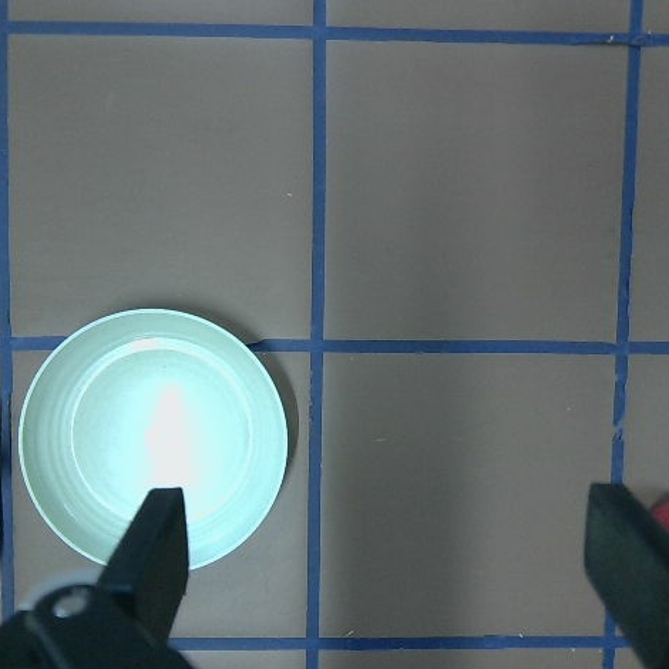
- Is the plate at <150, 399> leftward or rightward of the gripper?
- left
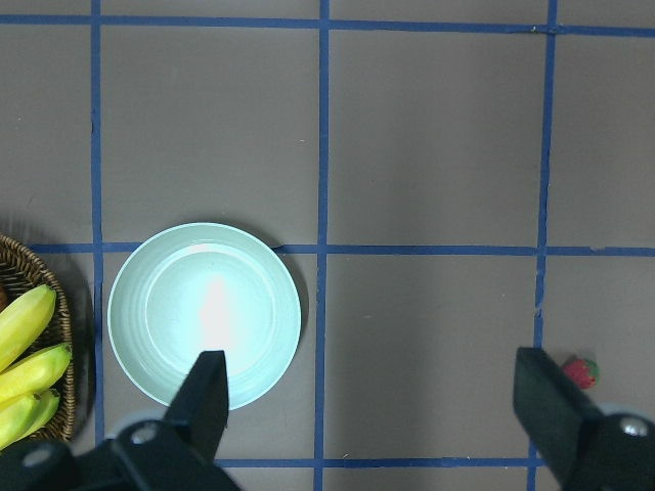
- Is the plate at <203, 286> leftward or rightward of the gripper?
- left
